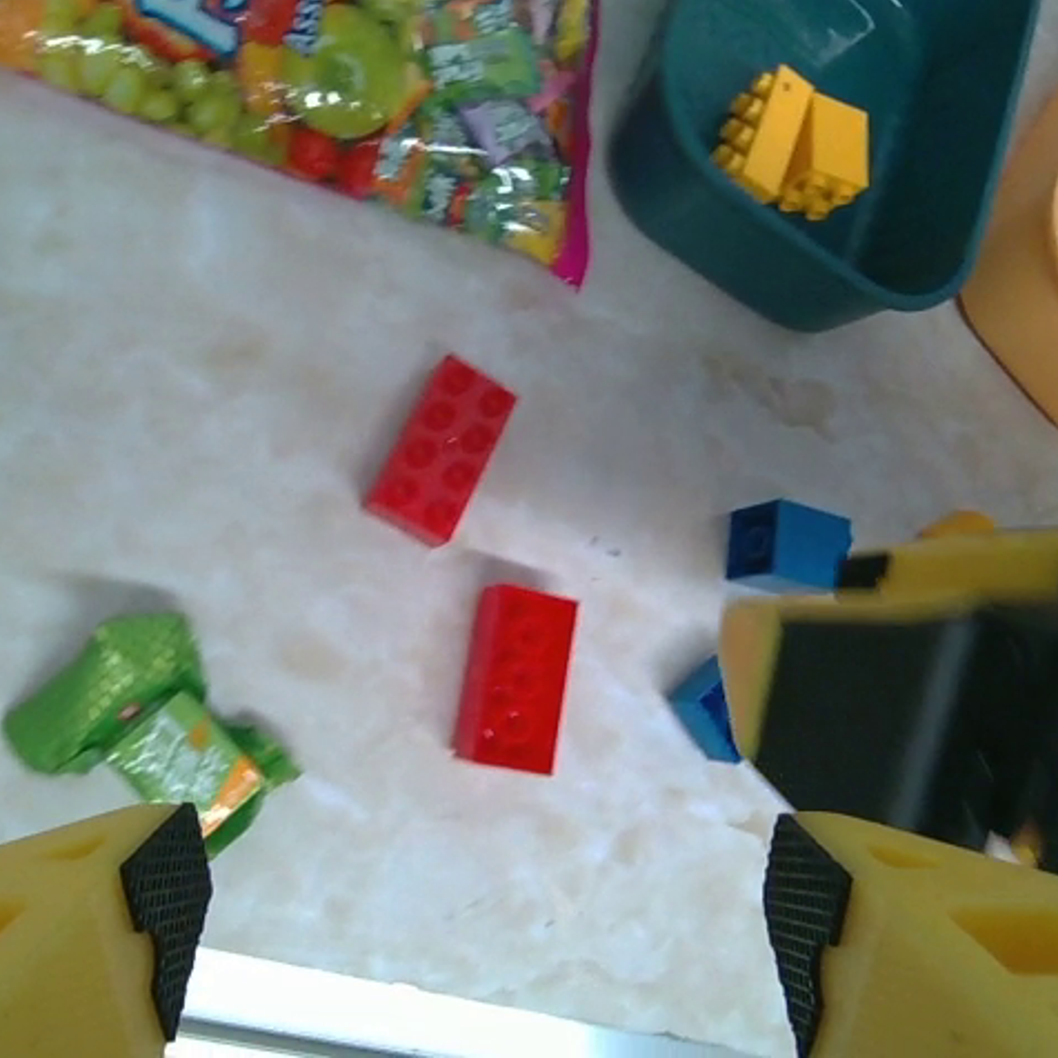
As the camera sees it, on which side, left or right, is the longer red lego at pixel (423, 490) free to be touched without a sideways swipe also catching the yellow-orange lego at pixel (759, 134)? left
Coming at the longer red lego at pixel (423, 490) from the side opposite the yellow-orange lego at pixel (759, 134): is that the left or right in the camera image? left
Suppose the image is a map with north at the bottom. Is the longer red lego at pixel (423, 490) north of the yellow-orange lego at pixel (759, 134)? yes
